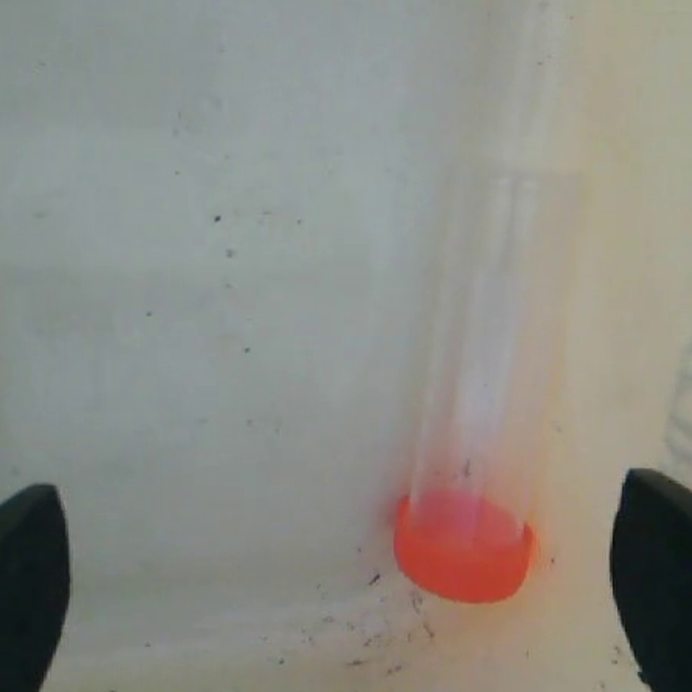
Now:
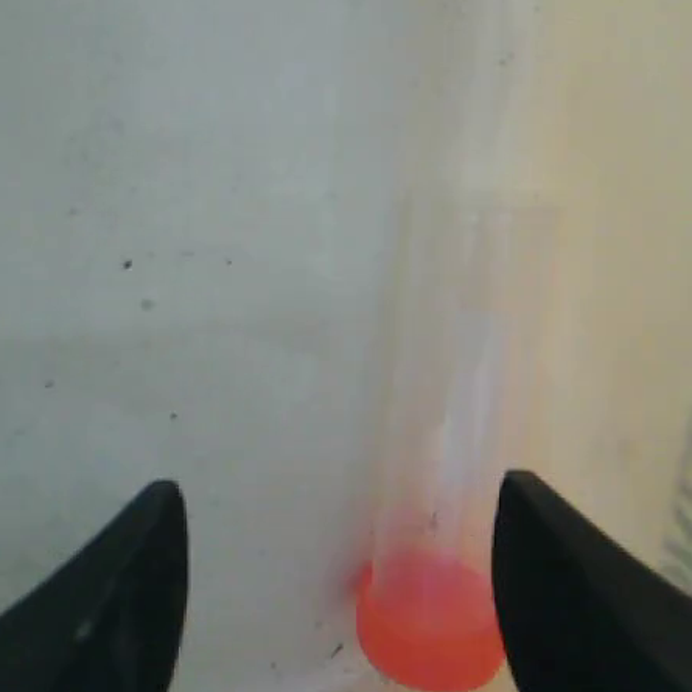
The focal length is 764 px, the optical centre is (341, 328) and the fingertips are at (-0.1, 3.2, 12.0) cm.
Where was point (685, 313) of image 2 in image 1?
[679, 270]
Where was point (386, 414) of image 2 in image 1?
[426, 358]
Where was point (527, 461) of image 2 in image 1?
[546, 403]
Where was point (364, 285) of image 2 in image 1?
[413, 246]
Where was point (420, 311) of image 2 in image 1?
[460, 270]
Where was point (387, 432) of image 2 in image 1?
[426, 374]
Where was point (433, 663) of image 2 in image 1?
[458, 576]
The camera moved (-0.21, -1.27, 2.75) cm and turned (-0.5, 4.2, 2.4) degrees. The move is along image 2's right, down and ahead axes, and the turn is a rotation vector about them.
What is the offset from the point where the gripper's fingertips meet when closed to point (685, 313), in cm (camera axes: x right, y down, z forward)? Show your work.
Same point in image 1: (679, 270)
Lens distortion: small
Without the rotation = (679, 270) rotated by (0.5, -4.2, -2.4) degrees = (612, 252)
Parallax in x = 612 − 685 = -73 px
Pixels from centre = 612 − 341 = 271 px
Depth = (focal length × move right − pixels from centre × move ahead) ÷ parallax = (764 × (-0.21) − 271 × 2.75) ÷ (-73) = (-160.44 − 745.25) ÷ (-73) = -905.69 ÷ (-73) = 12.4 cm
Right of the camera = (x − centre x) × depth ÷ focal length = (685 − 341) × 12.4 ÷ 764 = 5.6 cm
Down from the camera = (y − centre y) × depth ÷ focal length = (313 − 328) × 12.4 ÷ 764 = -0.2 cm
From the fingertips = (right, down, depth) − fingertips = (5.6, -0.2, 12.4) − (-0.1, 3.2, 12.0) = (5.7, -3.4, 0.4) cm
Between the fingers? no
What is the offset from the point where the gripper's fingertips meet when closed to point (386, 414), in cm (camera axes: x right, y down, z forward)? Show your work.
Same point in image 1: (426, 358)
Lens distortion: small
Without the rotation = (426, 358) rotated by (0.5, -4.2, -2.4) degrees = (371, 349)
Parallax in y = 349 − 414 = -65 px
Pixels from centre = 349 − 328 = 21 px
Depth = (focal length × move down − pixels from centre × move ahead) ÷ parallax = (764 × (-1.27) − 21 × 2.75) ÷ (-65) = (-970.28 − 57.75) ÷ (-65) = -1028.03 ÷ (-65) = 15.8 cm
Right of the camera = (x − centre x) × depth ÷ focal length = (386 − 341) × 15.8 ÷ 764 = 0.9 cm
Down from the camera = (y − centre y) × depth ÷ focal length = (414 − 328) × 15.8 ÷ 764 = 1.8 cm
From the fingertips = (right, down, depth) − fingertips = (0.9, 1.8, 15.8) − (-0.1, 3.2, 12.0) = (1.0, -1.4, 3.8) cm
Between the fingers? no
